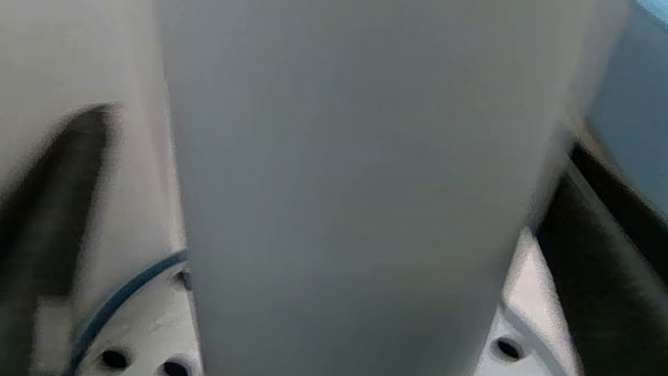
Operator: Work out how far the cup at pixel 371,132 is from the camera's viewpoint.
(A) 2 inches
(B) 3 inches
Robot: B
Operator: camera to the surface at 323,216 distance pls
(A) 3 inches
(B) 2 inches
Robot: A
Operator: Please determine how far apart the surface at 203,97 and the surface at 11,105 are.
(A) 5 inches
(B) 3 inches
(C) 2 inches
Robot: C
